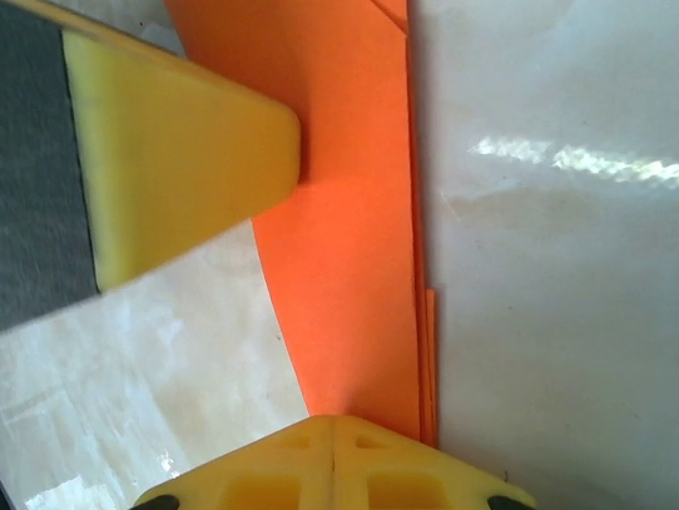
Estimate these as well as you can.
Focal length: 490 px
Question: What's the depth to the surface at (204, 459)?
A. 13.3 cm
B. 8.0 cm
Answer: A

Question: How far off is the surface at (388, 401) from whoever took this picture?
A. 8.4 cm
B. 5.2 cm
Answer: A

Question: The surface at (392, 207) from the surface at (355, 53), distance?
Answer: 2.5 cm

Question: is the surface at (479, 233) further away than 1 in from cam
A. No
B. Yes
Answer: B

